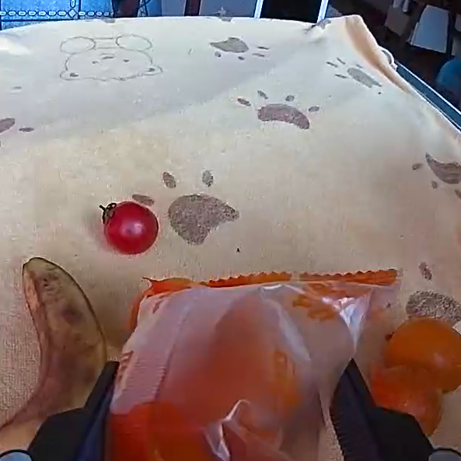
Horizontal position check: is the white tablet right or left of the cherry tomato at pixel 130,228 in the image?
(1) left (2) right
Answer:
(2) right
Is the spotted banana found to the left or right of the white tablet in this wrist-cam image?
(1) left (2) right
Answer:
(1) left
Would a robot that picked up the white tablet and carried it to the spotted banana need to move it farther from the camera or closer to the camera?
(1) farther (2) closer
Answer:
(2) closer
